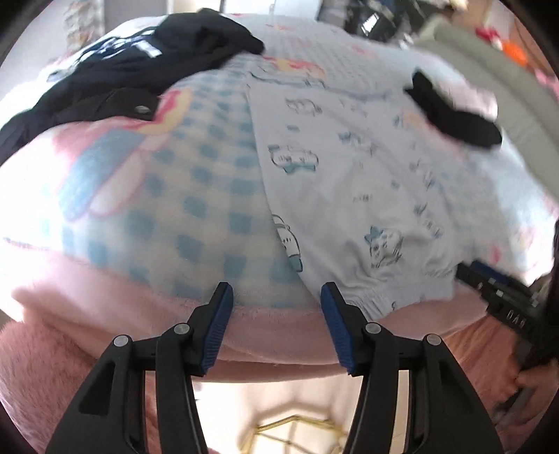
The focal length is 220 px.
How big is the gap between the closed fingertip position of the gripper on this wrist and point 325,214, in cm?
6.5

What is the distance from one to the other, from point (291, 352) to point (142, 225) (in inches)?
4.50

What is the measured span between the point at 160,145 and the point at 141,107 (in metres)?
0.072

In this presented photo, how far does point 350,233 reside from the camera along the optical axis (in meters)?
0.148

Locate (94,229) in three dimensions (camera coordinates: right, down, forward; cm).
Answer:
(-10.5, -0.1, 9.3)

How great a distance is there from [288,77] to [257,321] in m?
0.354

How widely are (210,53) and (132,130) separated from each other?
26.6 cm

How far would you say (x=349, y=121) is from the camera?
23.4cm

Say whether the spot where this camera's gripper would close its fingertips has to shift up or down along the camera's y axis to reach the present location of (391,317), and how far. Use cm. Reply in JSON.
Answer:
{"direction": "down", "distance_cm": 3.2}

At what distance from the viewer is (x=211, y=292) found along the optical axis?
11.5 centimetres

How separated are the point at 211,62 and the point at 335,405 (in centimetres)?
87.8

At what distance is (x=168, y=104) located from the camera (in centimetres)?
16.8

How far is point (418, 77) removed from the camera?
0.381 metres

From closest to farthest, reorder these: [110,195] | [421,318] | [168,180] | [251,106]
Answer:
[110,195], [168,180], [421,318], [251,106]

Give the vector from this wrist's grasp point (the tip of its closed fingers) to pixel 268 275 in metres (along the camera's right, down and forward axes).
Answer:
(-0.003, -0.008, -0.002)

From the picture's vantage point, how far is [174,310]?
0.105 metres

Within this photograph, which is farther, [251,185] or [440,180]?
[440,180]

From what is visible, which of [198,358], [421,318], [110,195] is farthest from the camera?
[421,318]

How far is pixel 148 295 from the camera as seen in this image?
101 millimetres

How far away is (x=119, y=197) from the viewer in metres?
0.097

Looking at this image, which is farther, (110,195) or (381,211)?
(381,211)

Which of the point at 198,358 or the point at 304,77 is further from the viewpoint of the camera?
the point at 304,77

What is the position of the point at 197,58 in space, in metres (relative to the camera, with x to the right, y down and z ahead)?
(-0.122, -0.276, 0.244)

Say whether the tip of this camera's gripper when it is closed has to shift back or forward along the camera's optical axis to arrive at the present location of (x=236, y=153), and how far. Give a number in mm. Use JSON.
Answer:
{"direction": "forward", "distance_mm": 38}

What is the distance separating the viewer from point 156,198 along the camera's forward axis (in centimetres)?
11.3

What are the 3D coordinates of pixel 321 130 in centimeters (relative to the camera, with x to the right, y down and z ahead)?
(5.0, -10.7, 20.6)

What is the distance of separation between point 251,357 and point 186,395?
0.243ft
